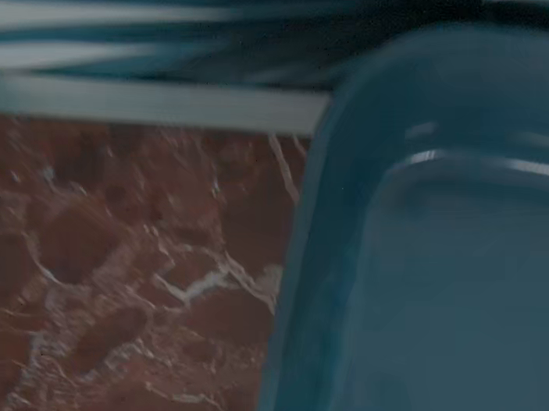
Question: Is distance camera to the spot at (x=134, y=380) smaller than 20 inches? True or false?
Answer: True

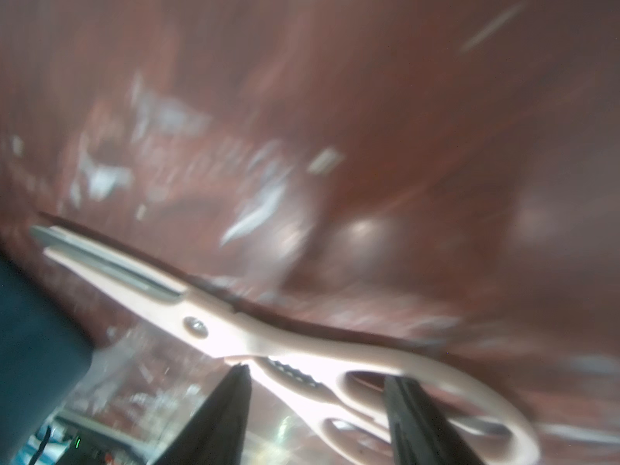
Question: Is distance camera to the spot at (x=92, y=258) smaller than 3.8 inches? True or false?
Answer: False

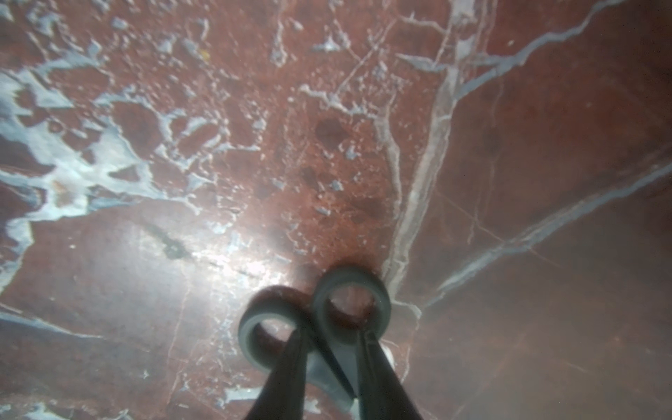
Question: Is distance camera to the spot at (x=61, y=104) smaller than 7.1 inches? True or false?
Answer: True

